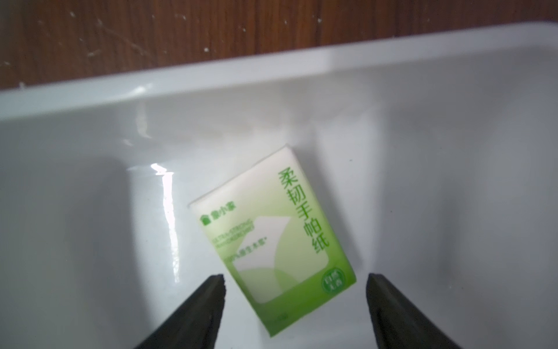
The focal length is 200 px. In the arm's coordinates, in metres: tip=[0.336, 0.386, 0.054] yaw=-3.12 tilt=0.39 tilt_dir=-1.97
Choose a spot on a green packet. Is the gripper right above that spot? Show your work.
Green packet: pixel (277, 238)
Going straight down, the gripper lands at: (294, 288)
Error right in the image ~ -0.008 m
Error up in the image ~ 0.025 m
Image right, in the arm's axes = (cos(yaw), sin(yaw)) = (cos(-3.12), sin(-3.12)) = (-1.000, -0.022)
Image up, in the arm's axes = (-sin(yaw), cos(yaw)) = (0.022, -1.000)
Move = error right * image right + error up * image up = -0.008 * (-1.000, -0.022) + 0.025 * (0.022, -1.000) = (0.009, -0.025) m
New position = tip + move = (0.336, 0.386) + (0.009, -0.025) = (0.345, 0.361) m
Length of the move = sqrt(0.009**2 + (-0.025)**2) = 0.027 m
Lined up (within 0.02 m)? 0.027 >= 0.02, so no
